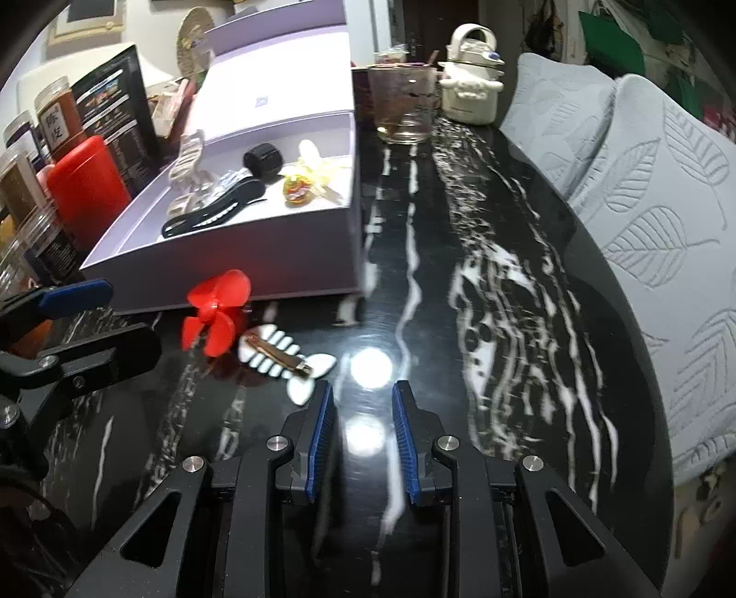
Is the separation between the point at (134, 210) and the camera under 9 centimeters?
nope
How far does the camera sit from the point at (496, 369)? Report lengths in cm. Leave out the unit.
13.2
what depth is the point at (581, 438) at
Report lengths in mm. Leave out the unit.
101
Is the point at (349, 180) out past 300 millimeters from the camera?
nope
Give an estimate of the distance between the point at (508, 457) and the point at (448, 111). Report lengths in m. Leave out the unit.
0.510
